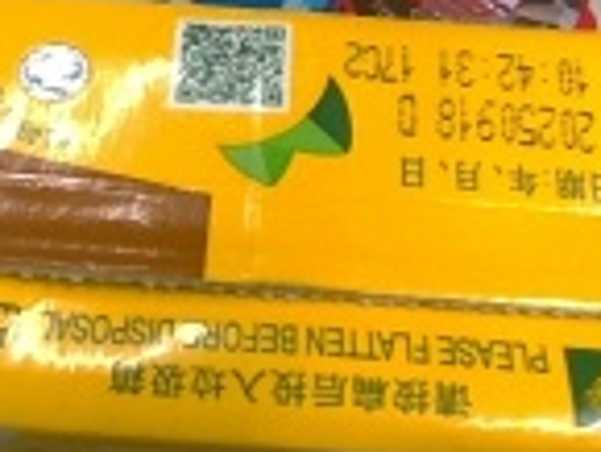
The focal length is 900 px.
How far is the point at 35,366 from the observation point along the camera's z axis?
0.224 feet

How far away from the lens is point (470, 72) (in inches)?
3.33

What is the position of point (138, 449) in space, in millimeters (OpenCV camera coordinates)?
(-13, 17, 69)

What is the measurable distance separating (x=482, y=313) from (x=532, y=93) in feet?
0.07

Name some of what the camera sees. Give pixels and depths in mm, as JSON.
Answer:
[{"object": "yellow drink carton", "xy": [288, 308], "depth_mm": 73}]

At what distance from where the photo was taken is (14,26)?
81 mm

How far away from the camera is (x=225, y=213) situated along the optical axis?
0.08m

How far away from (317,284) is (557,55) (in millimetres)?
32

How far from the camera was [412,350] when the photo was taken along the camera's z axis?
0.07 meters

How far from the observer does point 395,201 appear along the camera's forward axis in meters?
0.08

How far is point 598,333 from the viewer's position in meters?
0.07

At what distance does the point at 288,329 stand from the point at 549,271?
0.02 meters

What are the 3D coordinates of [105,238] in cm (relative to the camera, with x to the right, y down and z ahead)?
(-1.6, 0.1, 7.4)

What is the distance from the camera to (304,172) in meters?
0.08
